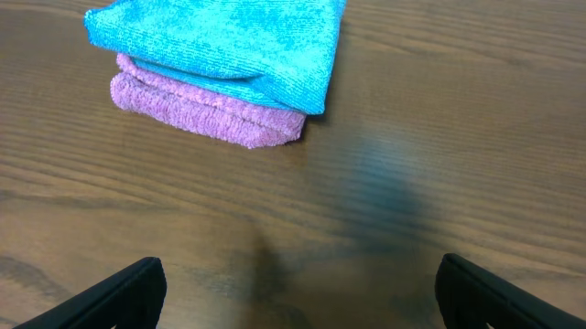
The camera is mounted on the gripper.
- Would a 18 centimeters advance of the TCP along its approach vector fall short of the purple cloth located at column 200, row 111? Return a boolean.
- False
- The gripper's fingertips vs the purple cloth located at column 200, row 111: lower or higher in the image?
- Lower
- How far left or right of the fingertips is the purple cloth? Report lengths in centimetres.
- 6.9 centimeters to the left
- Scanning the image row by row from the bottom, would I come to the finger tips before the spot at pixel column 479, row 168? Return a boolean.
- True
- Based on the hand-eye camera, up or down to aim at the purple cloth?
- Up
